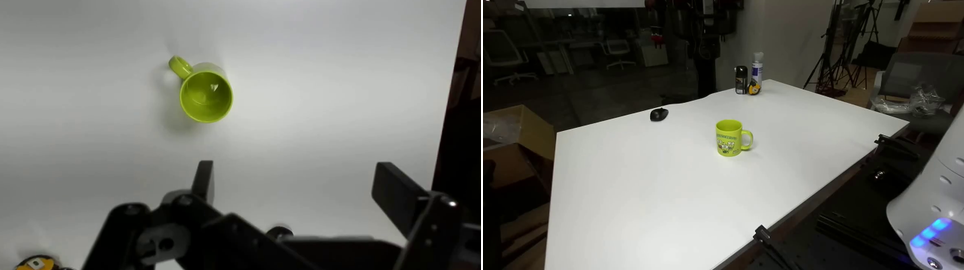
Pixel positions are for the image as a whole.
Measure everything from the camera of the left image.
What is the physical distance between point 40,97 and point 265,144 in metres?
0.427

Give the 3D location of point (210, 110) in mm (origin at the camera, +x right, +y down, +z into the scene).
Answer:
(-54, -44, 538)

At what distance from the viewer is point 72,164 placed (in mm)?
590

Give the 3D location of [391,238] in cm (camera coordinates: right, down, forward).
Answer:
(39.3, 27.0, 77.9)

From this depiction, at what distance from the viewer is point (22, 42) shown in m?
0.495

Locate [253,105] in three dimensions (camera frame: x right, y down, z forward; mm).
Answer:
(26, -59, 589)

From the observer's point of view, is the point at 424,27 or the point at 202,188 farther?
the point at 424,27

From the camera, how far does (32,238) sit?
644 millimetres

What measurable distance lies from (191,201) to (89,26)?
494 millimetres

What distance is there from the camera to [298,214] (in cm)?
71.0

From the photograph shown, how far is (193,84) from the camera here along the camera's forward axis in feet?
1.824

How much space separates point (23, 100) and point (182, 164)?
0.305 m

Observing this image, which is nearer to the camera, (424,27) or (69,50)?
(69,50)

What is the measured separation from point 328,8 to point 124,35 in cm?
36.1

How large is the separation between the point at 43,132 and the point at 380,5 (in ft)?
2.183

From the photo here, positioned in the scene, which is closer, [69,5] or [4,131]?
[69,5]

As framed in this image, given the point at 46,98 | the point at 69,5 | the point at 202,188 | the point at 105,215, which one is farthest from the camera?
the point at 105,215

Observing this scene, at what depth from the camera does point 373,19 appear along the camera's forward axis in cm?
55.3

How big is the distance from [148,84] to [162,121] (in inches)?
2.96

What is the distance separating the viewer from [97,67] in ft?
1.724

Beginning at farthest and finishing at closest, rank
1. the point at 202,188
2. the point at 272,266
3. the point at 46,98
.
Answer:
the point at 46,98 > the point at 202,188 > the point at 272,266

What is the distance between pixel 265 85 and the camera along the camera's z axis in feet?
1.892

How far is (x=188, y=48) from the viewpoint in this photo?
1.745ft
